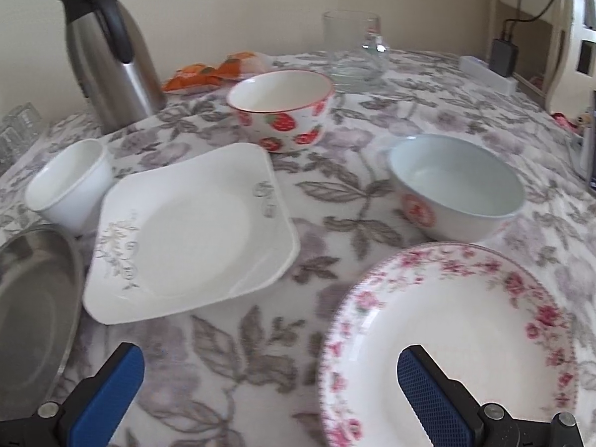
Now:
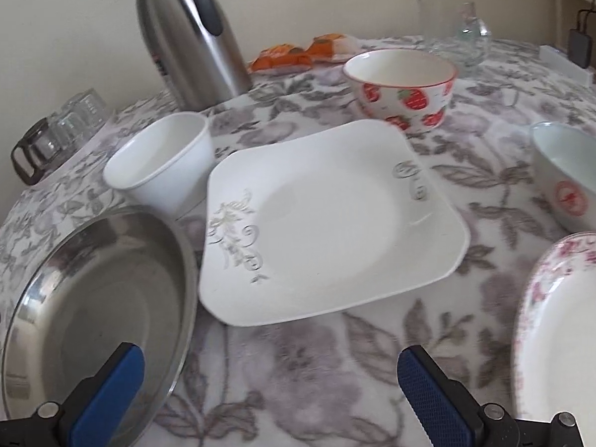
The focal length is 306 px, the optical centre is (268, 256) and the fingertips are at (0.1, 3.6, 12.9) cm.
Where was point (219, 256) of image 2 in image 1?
[102, 268]
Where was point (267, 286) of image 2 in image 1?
[135, 292]
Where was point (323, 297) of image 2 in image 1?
[175, 301]
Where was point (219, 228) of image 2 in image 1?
[106, 245]
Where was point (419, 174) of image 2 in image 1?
[272, 193]
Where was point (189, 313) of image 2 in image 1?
[74, 315]
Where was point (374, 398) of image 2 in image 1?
[210, 387]
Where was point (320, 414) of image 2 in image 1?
[169, 396]
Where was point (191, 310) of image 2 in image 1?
[75, 312]
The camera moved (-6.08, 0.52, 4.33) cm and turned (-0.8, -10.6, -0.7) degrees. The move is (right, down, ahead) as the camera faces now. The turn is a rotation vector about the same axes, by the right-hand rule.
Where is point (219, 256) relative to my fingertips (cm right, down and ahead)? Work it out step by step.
Same point in image 1: (102, 268)
Lens distortion: too large to triangulate
Estimated depth ≈ 20.9 cm
Right of the camera = (x - centre x) × depth / focal length = (219 - 268) × 20.9 / 306 = -3.3 cm
Down from the camera = (y - centre y) × depth / focal length = (256 - 256) × 20.9 / 306 = 0.0 cm
Offset = (right, down, depth) - fingertips = (-3.3, 0.0, 20.9) - (0.1, 3.6, 12.9) = (-3.4, -3.6, 8.0) cm
Is that point where the fingertips would close? no
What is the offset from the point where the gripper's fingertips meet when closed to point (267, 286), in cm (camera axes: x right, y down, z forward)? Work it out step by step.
Same point in image 1: (135, 292)
Lens distortion: too large to triangulate
Estimated depth ≈ 19.5 cm
Right of the camera = (x - centre x) × depth / focal length = (267 - 268) × 19.5 / 306 = -0.1 cm
Down from the camera = (y - centre y) × depth / focal length = (286 - 256) × 19.5 / 306 = 1.9 cm
Offset = (right, down, depth) - fingertips = (-0.1, 1.9, 19.5) - (0.1, 3.6, 12.9) = (-0.2, -1.7, 6.6) cm
Is that point where the fingertips would close? no
